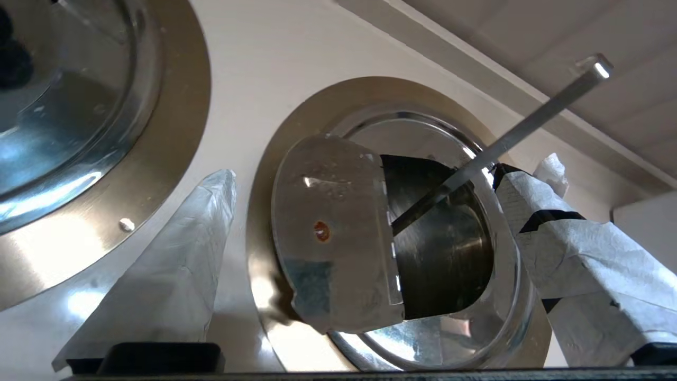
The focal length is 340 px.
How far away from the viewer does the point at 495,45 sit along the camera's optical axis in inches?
14.03

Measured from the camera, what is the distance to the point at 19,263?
16.4 centimetres

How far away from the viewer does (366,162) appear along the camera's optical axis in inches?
10.10

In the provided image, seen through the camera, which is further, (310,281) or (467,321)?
(467,321)

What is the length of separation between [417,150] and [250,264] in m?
0.175

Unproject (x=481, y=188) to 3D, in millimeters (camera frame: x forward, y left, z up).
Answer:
(328, -135, 3)

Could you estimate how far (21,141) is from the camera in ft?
0.574

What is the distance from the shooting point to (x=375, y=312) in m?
0.227

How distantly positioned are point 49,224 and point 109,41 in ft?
0.380

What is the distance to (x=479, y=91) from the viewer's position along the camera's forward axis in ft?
1.238

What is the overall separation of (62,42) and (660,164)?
0.664m

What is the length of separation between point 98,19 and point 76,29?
15 mm

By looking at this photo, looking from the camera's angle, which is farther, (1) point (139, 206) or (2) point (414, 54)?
(2) point (414, 54)

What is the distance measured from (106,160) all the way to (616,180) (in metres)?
0.572

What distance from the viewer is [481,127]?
1.166 feet

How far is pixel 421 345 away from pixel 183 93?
0.241 m

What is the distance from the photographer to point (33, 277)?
0.544ft

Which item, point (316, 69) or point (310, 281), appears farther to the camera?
point (316, 69)

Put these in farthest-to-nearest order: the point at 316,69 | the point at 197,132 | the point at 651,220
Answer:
the point at 651,220, the point at 316,69, the point at 197,132

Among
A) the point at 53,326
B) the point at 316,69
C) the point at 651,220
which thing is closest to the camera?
the point at 53,326

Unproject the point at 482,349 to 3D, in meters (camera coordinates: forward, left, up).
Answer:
(0.266, -0.111, -0.124)

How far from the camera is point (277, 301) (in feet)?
0.704

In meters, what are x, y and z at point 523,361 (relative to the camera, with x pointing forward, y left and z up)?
(0.286, -0.155, -0.144)
